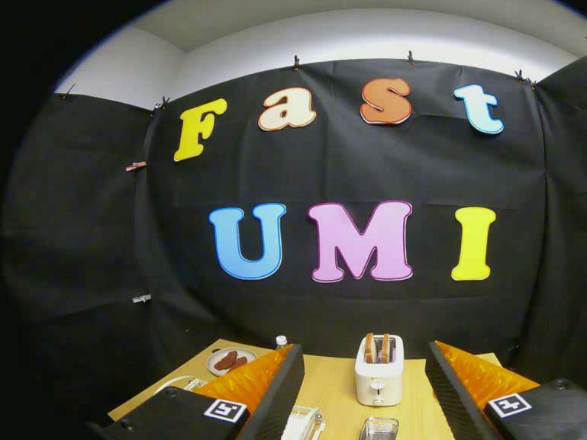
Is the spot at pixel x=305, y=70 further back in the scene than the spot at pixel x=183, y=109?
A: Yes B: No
B
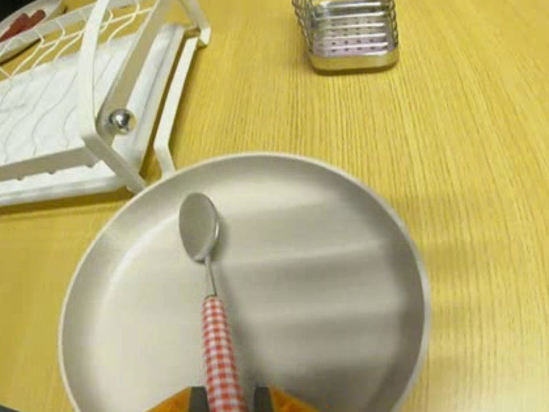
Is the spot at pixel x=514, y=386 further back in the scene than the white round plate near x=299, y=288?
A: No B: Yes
A
